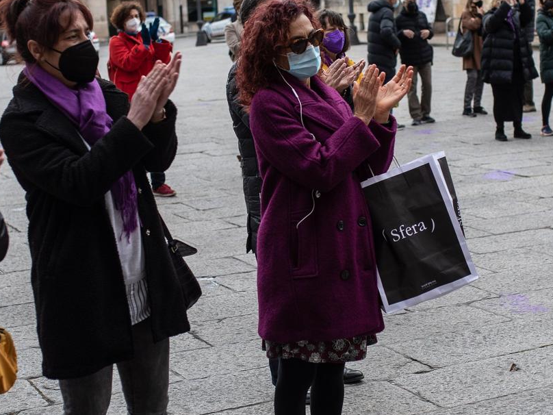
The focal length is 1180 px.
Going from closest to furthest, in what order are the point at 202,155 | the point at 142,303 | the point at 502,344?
the point at 142,303, the point at 502,344, the point at 202,155

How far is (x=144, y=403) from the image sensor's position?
3.35 meters

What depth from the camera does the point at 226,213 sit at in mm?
9150

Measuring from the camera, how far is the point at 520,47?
37.7 ft

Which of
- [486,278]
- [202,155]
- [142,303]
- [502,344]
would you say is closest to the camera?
[142,303]

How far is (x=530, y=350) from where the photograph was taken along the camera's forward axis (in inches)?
207

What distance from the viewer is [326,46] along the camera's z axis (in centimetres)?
605

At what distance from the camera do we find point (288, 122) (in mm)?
3359

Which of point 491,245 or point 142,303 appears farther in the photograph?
point 491,245

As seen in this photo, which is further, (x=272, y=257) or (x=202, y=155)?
(x=202, y=155)

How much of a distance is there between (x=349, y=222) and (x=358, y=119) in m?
0.31

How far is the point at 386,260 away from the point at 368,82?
55cm

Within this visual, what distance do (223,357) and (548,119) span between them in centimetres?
805

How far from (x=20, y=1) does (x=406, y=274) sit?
1.34m

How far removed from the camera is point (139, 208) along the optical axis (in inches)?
126

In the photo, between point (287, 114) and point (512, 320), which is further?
point (512, 320)

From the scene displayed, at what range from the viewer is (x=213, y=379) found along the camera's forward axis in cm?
511

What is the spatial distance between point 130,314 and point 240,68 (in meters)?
0.81

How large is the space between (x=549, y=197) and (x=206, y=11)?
176ft

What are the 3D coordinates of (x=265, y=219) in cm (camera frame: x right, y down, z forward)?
(-3, 4, 347)

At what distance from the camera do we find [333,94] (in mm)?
3589

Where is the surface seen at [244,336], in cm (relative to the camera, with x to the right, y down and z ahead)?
(-15, 63, 578)

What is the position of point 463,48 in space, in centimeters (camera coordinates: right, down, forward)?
(215, -182, 1351)
